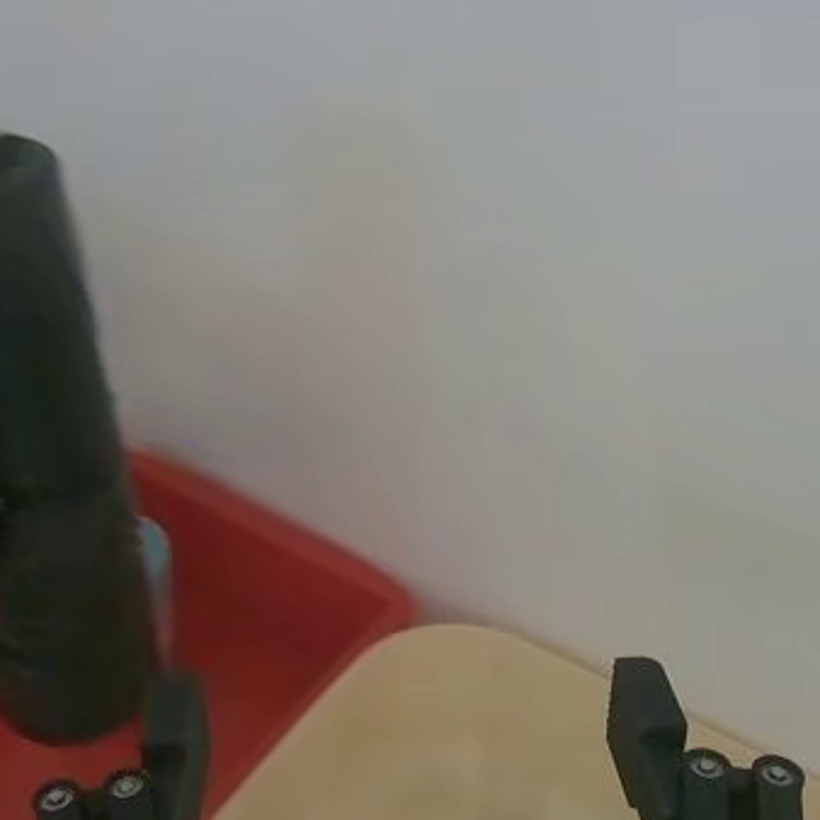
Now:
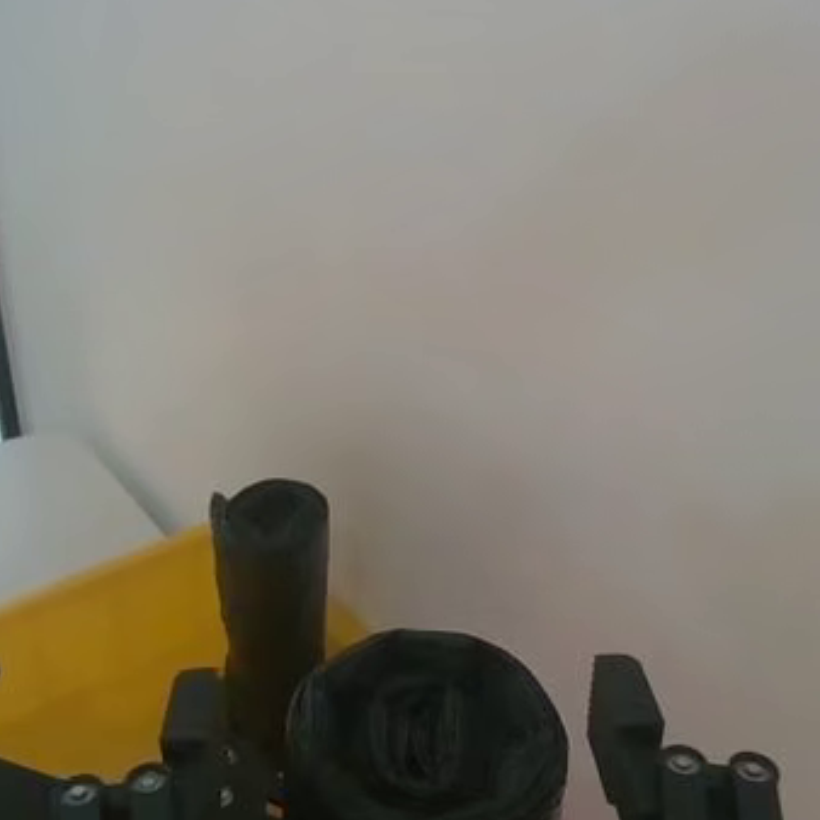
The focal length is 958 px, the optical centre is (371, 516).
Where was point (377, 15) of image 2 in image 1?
out of view
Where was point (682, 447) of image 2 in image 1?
[254, 112]
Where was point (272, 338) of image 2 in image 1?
out of view
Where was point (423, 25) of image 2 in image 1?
out of view
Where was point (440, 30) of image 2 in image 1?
out of view
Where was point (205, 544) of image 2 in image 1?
out of view
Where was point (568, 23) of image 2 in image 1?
out of view
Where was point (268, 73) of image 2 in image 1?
out of view
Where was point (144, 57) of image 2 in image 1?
out of view
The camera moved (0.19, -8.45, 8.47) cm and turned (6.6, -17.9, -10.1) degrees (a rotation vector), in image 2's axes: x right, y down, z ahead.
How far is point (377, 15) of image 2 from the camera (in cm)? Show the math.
In image 1: out of view, so can't triangulate
Depth by eye ≈ 32.9 cm
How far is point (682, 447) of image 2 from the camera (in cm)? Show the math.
In image 1: (254, 112)
Lens distortion: small
With the camera's turn undone = (254, 112) rotated by (-6.6, 17.9, 10.1) degrees = (616, 242)
Parallax in y = 242 - 447 = -205 px
Pixels from centre = 242 - 516 = -274 px
Depth = (focal length × move down - pixels from centre × move ahead) / parallax = (958 × (-8.45) - (-274) × 8.47) / (-205) = (-8095.1 - (-2320.78)) / (-205) = -5774.32 / (-205) = 28.2 cm
